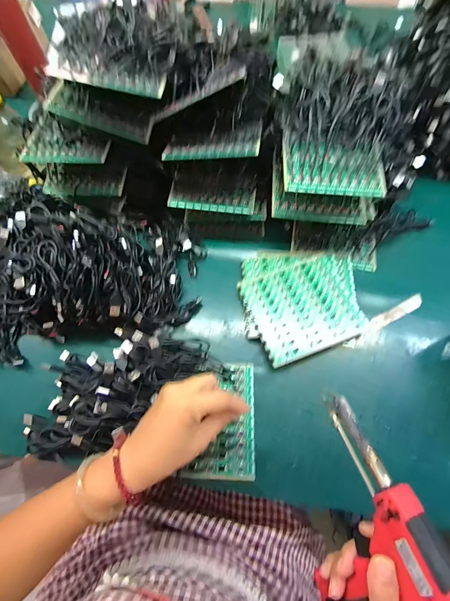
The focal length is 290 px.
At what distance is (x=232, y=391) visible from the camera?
0.404 metres

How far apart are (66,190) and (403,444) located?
65.2 centimetres

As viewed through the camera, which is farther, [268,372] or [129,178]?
[129,178]

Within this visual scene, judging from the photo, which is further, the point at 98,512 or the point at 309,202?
the point at 309,202

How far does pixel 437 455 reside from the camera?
1.203ft

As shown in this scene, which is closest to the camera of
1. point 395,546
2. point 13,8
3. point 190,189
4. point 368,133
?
point 395,546

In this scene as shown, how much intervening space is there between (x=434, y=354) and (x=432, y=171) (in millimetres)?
364

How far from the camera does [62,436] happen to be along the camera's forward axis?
0.363 m

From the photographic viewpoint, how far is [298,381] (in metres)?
0.408

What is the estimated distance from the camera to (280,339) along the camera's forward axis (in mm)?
419

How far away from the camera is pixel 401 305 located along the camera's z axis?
45.6 centimetres

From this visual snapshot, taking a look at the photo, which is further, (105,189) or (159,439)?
(105,189)

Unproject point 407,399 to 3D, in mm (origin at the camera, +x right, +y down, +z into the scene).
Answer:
(251, 136, 398)

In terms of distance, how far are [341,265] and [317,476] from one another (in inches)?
12.23

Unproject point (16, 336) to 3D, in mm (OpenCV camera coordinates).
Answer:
(-324, 56, 450)

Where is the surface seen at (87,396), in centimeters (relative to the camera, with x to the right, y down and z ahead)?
(-17.2, 12.0, 36.1)

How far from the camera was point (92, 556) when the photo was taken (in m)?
0.396

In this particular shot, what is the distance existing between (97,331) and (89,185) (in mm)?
256

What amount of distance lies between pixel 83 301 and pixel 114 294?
0.170ft

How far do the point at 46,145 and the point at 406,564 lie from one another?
0.676 m

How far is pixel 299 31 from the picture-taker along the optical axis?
74.7 cm

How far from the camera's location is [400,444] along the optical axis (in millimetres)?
376

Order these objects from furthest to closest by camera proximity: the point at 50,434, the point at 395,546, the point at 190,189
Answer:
the point at 190,189 > the point at 50,434 > the point at 395,546
